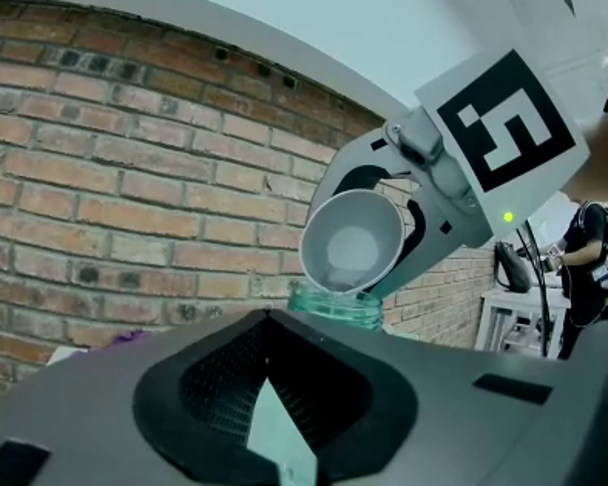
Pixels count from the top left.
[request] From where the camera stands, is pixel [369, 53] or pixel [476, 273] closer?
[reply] Pixel [369, 53]
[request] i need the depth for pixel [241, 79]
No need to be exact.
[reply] Approximately 446 mm
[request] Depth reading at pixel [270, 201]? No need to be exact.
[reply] Approximately 517 mm
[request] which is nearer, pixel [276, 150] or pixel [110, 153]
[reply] Pixel [110, 153]
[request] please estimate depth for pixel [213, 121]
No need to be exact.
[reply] Approximately 421 mm
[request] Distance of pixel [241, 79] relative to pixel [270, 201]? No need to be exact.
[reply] Approximately 301 mm
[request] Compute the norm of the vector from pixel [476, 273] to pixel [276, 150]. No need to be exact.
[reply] Approximately 1509 mm
